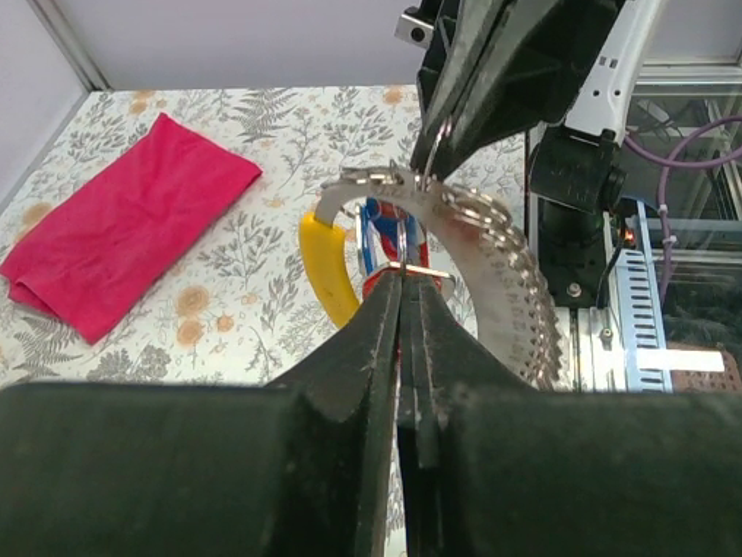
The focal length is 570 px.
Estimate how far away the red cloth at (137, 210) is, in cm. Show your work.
Actual span: about 29.8 cm
Opposite edges: (41, 310), (206, 139)
Span in pixels = sqrt((206 - 41)^2 + (310 - 139)^2) = 238 px
Depth = focal length * actual span / span in pixels = 570 * 29.8 / 238 = 71.4 cm
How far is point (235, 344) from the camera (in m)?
0.598
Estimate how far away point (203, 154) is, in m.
0.774
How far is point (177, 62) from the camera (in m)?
0.923
